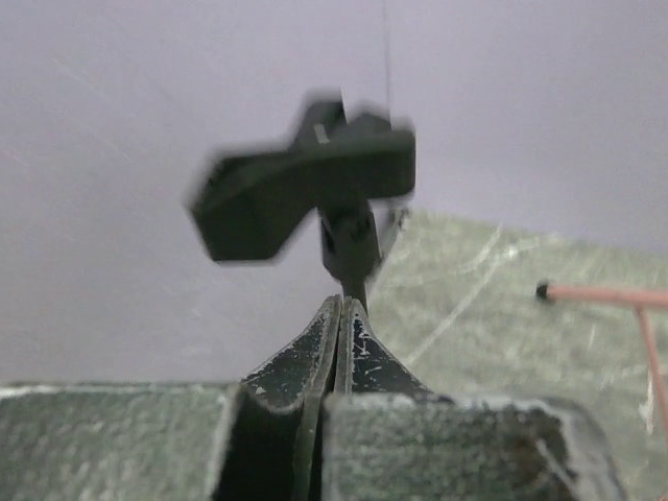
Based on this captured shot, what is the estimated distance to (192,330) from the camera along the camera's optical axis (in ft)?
0.887

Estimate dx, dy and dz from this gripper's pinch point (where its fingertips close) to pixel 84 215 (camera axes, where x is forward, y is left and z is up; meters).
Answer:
(0.041, 0.106, 0.033)

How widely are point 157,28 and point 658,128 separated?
0.451m

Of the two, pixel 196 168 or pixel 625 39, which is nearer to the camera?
pixel 196 168

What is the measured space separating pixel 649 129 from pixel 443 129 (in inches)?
8.28

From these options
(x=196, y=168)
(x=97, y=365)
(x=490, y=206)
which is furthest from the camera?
(x=490, y=206)

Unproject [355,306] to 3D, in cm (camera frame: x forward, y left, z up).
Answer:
(13.0, -0.6, -1.6)

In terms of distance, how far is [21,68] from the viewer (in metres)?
0.156

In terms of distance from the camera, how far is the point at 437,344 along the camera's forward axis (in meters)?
0.449

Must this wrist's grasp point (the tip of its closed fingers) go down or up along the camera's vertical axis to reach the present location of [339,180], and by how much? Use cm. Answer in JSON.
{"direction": "up", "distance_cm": 4.3}

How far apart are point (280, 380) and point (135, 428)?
0.049m

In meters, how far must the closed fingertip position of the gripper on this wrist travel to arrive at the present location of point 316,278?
0.272

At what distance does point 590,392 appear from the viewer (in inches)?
15.47

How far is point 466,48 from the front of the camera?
18.06 inches

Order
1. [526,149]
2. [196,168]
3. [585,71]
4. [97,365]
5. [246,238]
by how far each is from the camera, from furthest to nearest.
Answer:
[526,149] → [585,71] → [196,168] → [97,365] → [246,238]

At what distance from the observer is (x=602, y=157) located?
46.1 cm

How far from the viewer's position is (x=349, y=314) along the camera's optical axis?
12.2cm

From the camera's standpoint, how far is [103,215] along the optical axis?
19.8cm

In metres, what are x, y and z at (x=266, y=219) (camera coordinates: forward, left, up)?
(0.148, 0.021, 0.010)

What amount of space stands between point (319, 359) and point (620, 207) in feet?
1.691

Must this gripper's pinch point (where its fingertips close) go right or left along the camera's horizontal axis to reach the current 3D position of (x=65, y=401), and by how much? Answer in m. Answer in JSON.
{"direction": "left", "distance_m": 0.024}

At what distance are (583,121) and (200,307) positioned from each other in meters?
0.416

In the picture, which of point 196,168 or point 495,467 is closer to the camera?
point 495,467

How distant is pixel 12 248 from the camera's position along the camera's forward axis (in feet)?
0.547

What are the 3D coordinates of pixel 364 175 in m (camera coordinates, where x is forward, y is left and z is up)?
(0.155, -0.011, 0.026)

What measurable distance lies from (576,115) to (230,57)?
1.203 feet

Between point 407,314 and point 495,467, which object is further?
point 407,314
